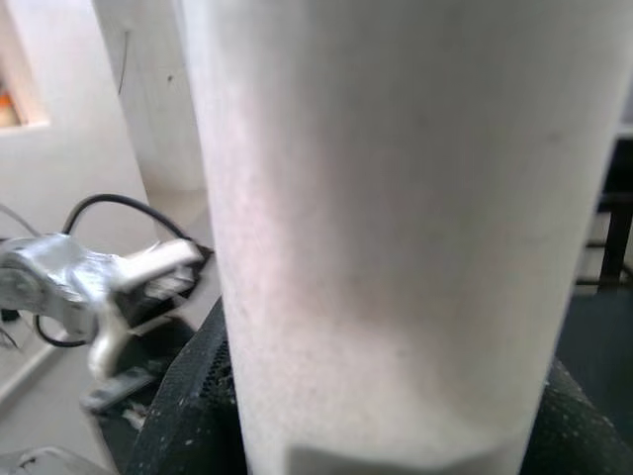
**depth from camera for the leg at (396, 228)
(in metres)**
around 0.048 meters

**Estimate depth: point (574, 418). (in metres)**
around 0.065 meters

**How much distance separates the camera from point (295, 337) (metres)?**
around 0.055 meters

**I want the one farther from the camera, point (263, 41) or point (201, 359).**
point (201, 359)

**Give me the depth of point (577, 391). (in metres)**
around 0.069 meters

